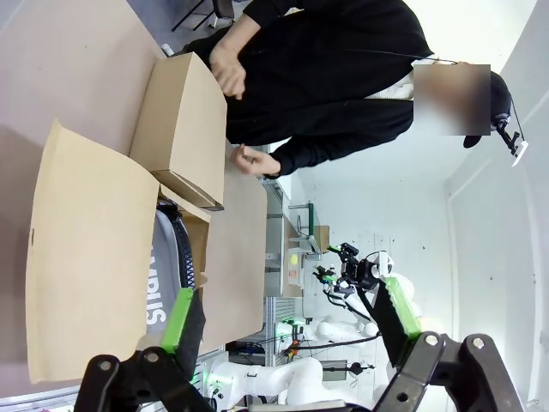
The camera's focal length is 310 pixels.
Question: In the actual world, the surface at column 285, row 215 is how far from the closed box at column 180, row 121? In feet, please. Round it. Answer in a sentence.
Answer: The distance is about 6 feet.

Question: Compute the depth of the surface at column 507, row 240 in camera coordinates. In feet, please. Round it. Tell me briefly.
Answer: Around 7 feet.

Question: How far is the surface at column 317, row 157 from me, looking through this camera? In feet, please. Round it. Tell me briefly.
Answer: Depth: 3 feet.

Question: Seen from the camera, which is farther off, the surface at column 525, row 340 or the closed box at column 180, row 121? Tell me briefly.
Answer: Probably the surface at column 525, row 340.

